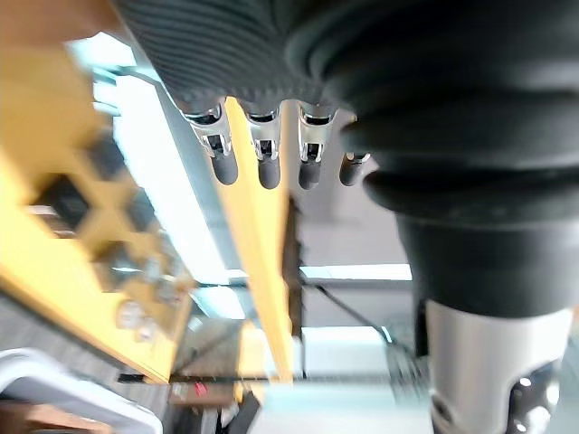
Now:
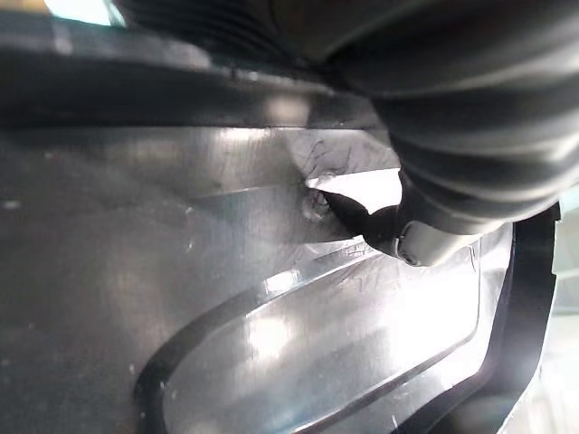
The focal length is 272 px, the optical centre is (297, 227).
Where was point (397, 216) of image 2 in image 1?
moved
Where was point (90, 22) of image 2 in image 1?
out of view
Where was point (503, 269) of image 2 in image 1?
out of view
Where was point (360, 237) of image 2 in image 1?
out of view
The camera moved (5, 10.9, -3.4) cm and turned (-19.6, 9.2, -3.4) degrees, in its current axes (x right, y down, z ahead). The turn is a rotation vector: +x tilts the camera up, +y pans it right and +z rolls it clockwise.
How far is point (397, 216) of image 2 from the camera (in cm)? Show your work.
Same point in image 1: it moved, so can't triangulate
Estimated depth ≈ 9.0 cm
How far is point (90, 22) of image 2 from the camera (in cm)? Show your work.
Same point in image 1: out of view, so can't triangulate
Estimated depth ≈ 4.6 cm
